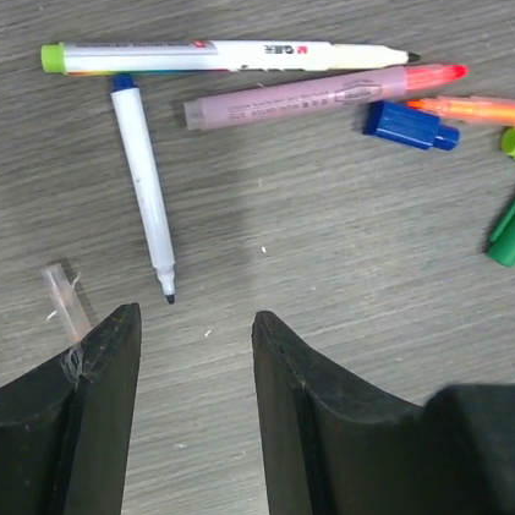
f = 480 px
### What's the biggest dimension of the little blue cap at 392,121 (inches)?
1.4

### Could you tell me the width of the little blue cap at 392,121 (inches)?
0.5

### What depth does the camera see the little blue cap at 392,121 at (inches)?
6.8

